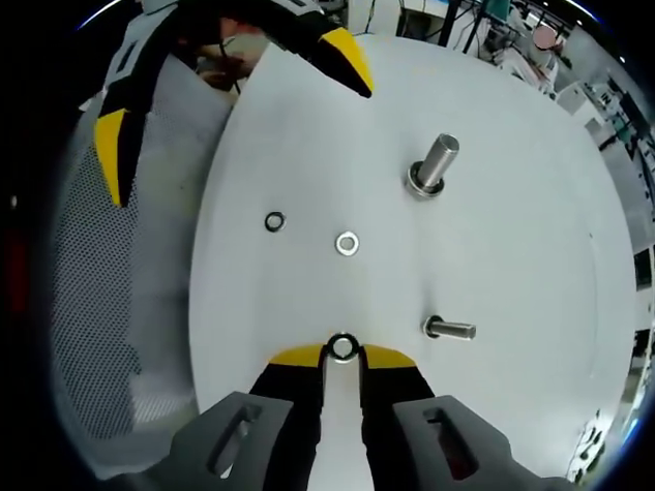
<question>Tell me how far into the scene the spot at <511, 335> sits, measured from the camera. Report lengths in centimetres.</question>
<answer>14.2 centimetres</answer>
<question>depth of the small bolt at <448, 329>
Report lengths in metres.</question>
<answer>0.119 metres</answer>
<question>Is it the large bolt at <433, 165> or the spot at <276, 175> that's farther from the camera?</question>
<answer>the spot at <276, 175></answer>
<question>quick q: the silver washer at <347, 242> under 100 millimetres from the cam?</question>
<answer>no</answer>
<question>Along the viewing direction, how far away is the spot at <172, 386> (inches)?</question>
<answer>5.5 inches</answer>
